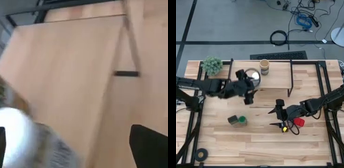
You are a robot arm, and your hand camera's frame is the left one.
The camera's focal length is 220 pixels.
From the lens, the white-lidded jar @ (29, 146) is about 14.0 cm away.
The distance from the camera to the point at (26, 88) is 30.6 cm.
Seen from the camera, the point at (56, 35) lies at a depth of 34.7 cm.
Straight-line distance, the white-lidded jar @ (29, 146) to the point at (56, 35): 23.8 cm.
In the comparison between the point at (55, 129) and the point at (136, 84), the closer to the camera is the point at (55, 129).
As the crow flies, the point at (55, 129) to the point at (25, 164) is 11.4 cm.
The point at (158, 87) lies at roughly 41.2 cm from the camera.
